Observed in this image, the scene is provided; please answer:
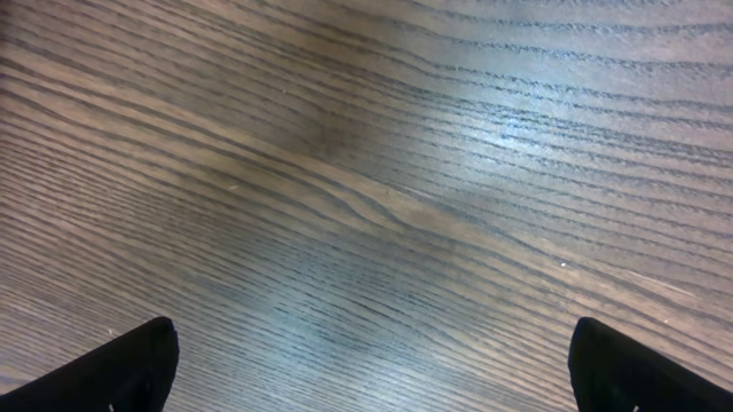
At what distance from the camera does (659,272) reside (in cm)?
15.9

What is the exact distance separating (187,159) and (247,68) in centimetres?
4.9

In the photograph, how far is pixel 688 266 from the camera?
0.16 metres

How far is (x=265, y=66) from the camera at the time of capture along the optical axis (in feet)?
0.50

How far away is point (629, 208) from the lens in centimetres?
15.4

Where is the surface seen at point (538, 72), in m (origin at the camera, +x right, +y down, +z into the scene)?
(0.067, -0.053, 0.145)

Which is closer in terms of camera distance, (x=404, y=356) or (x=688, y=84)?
(x=688, y=84)

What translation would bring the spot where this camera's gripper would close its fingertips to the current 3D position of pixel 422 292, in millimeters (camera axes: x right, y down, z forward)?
(25, 5, 75)

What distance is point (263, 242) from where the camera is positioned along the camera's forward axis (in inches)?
6.72

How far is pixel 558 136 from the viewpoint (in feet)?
0.49

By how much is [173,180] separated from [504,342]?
0.17 m

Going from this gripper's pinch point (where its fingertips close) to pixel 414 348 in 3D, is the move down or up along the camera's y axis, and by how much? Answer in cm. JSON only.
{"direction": "down", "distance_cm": 3.4}

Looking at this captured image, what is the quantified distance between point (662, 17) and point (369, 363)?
188mm

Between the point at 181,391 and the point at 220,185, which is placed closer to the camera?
the point at 220,185

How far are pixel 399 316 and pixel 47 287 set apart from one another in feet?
0.58

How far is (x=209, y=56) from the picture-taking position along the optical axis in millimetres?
154

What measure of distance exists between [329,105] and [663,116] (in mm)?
133

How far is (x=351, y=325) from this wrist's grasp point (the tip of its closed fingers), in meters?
0.09

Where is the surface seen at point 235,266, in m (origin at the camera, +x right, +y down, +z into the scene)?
(-0.063, 0.028, 0.175)

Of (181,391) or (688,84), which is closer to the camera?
(688,84)

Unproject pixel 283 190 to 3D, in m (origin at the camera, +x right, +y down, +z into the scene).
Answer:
(-0.038, -0.007, 0.164)

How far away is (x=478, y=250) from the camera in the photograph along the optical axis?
6.43 inches

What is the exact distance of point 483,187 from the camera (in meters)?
0.16

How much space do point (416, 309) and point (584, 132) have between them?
0.10 metres

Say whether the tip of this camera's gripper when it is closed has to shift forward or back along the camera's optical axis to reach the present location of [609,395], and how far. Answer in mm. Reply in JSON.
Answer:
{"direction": "back", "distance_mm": 22}
